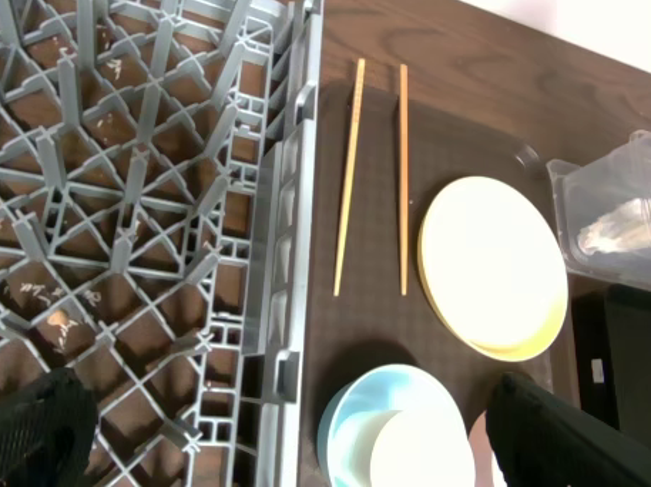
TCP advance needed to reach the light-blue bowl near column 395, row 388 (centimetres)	19.8
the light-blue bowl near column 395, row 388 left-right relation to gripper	right
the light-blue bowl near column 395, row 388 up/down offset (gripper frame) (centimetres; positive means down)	19.5
